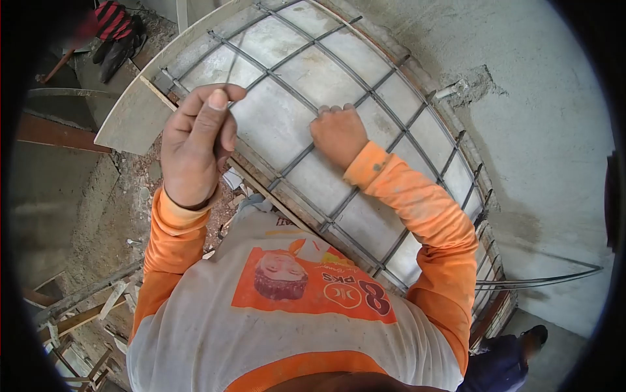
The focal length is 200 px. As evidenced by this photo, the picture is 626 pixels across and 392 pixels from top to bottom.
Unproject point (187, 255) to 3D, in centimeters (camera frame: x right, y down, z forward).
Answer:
(-17.2, 7.3, 22.3)

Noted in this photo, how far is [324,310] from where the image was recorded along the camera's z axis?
0.166 metres

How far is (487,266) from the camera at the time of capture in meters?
0.726

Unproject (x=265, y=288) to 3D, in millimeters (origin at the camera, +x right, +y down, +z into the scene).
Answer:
(-48, 82, 174)

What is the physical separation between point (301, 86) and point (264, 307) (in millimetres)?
384

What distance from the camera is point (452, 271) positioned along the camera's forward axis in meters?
0.209

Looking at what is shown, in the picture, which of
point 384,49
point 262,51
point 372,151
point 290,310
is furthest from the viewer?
point 384,49

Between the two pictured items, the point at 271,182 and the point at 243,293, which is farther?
the point at 271,182

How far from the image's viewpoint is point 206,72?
308 millimetres

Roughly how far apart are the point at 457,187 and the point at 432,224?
0.353 meters

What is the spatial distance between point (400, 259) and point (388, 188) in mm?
272

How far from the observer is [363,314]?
0.174m

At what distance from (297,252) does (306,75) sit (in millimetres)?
344

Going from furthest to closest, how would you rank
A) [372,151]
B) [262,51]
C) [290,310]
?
[262,51] → [372,151] → [290,310]

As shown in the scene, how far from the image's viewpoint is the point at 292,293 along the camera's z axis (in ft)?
0.576

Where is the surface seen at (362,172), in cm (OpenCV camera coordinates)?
(6.0, -3.8, 25.6)

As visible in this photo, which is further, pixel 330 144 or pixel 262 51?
pixel 262 51

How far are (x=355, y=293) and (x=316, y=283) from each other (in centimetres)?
4.5

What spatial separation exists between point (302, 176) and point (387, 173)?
6.75 inches

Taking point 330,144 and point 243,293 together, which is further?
point 330,144

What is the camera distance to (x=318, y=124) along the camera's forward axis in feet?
0.904

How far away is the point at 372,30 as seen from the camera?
1.276ft

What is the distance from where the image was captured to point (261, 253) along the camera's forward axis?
0.229 metres
